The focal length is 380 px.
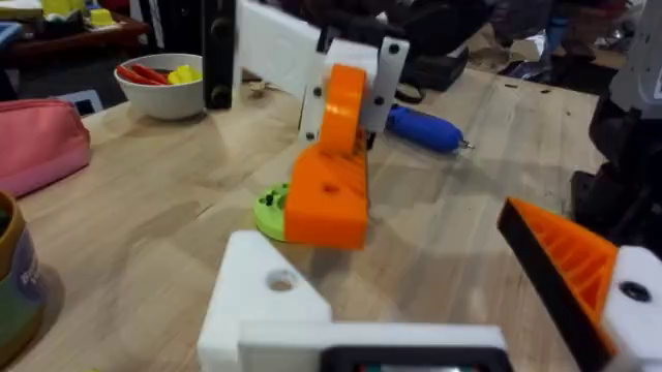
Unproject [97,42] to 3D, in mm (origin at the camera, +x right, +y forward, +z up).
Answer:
(-819, 1338, 522)

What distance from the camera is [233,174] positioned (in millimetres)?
498

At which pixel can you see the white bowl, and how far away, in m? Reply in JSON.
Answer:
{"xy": [163, 88], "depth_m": 0.535}

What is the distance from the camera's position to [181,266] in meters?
0.366

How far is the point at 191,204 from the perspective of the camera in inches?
17.39

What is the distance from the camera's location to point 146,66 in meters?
0.630

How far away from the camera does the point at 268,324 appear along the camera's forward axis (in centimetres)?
10.5

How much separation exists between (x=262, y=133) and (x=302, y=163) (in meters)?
0.412

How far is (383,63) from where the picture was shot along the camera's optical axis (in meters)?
0.267

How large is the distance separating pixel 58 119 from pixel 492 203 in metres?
0.549

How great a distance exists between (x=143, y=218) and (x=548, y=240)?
1.281 ft

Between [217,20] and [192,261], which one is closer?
[217,20]

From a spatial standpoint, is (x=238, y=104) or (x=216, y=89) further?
(x=238, y=104)

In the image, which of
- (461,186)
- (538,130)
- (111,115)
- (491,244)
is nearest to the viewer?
(491,244)

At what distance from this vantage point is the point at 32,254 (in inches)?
11.31

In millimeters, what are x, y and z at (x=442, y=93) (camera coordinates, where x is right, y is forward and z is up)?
(233, 769, 197)

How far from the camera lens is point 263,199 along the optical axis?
42.7cm

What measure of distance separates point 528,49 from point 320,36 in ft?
3.640
